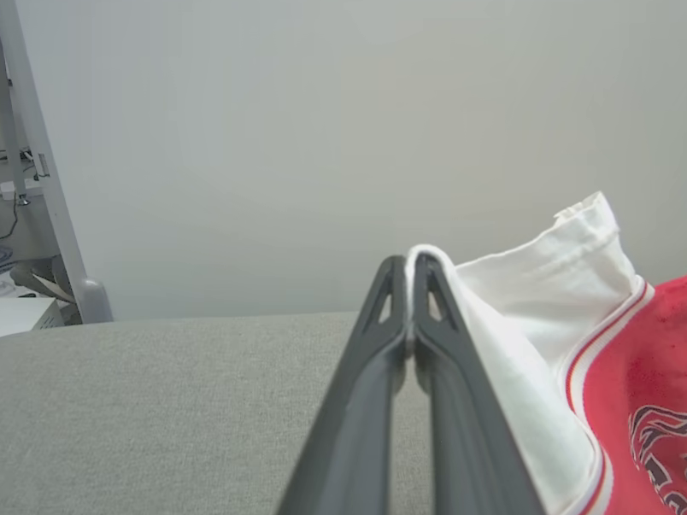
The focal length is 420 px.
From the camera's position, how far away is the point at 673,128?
0.59 metres

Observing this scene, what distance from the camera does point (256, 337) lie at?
1.530 ft

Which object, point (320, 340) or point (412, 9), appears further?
point (412, 9)

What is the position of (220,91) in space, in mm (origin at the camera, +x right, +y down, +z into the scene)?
(-164, -222, 568)

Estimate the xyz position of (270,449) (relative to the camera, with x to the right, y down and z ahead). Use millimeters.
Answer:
(-58, 154, 346)

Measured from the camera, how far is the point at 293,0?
19.90 inches

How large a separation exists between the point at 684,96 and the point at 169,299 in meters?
0.90

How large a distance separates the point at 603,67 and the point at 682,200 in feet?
1.02

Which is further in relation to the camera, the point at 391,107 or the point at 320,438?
the point at 391,107

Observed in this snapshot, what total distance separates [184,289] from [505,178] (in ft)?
1.87

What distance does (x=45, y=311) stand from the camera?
79.9 cm

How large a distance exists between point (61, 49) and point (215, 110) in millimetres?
191

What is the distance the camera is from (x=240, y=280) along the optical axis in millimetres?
741

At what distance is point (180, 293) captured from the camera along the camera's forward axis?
753mm

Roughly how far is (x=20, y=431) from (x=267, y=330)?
0.22 metres

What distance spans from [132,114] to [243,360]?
381 millimetres

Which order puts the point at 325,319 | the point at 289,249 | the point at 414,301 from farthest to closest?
the point at 289,249
the point at 325,319
the point at 414,301

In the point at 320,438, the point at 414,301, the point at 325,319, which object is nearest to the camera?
the point at 320,438

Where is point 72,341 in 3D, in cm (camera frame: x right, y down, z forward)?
(-28.2, 8.7, 46.6)

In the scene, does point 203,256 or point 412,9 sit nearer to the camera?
point 412,9

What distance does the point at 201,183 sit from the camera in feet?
2.11

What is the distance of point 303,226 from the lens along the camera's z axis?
2.243ft

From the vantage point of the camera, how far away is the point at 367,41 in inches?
20.89
